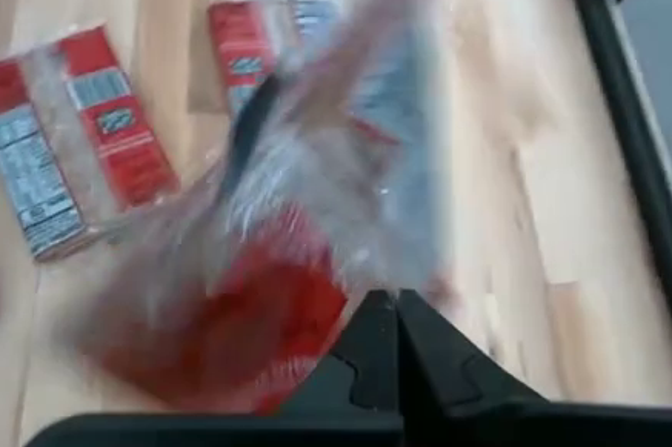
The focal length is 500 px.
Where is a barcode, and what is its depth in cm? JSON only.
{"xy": [102, 86], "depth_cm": 36.1}
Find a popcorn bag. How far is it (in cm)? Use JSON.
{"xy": [85, 169], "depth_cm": 33.4}
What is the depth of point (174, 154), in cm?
34.7
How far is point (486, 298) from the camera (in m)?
0.33
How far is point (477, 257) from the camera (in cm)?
34.6
